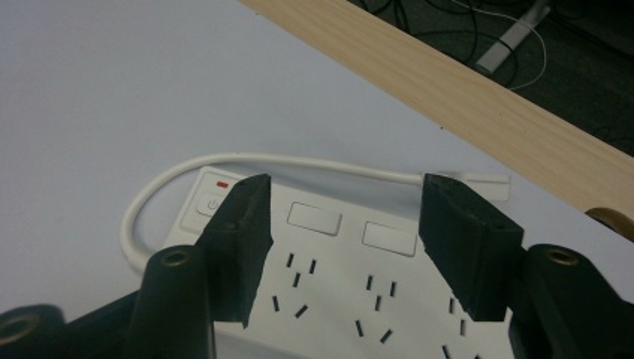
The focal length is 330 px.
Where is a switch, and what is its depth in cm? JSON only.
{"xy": [308, 217], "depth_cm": 18.9}
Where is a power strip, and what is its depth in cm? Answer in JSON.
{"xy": [355, 301], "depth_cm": 16.9}
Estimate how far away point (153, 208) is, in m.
0.21
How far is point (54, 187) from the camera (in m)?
0.22
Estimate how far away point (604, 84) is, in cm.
121.2
